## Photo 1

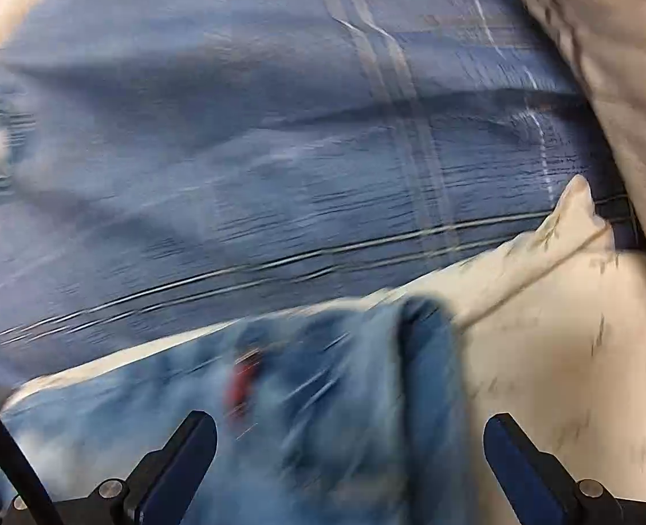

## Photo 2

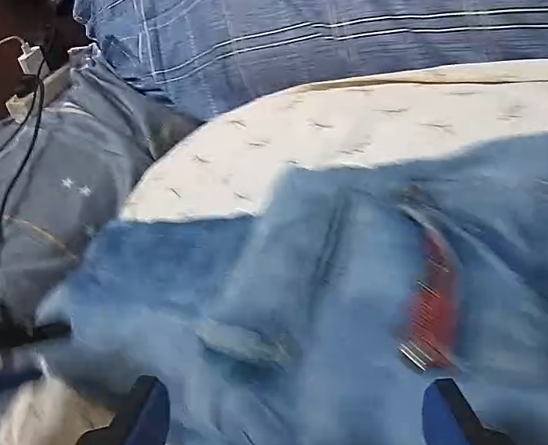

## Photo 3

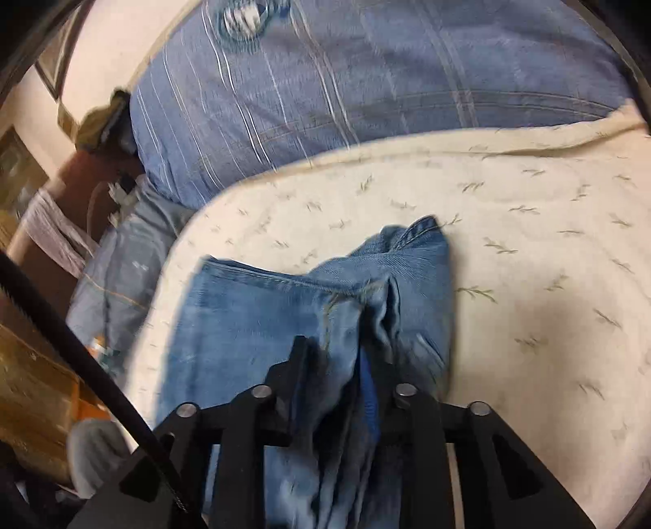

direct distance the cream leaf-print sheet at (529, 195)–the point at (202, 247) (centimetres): 44
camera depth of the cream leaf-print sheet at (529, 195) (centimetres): 16
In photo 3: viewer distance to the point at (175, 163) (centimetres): 46
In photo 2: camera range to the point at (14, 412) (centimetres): 34
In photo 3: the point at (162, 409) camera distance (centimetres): 14
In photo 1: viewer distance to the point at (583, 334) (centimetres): 14
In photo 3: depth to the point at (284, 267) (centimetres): 26
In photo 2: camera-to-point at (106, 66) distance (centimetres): 70
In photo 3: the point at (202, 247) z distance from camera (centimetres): 38
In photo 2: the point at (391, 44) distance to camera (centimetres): 47
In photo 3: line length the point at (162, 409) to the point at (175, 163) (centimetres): 54
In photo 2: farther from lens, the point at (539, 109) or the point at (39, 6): point at (39, 6)
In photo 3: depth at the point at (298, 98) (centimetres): 29
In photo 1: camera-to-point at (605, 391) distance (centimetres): 12
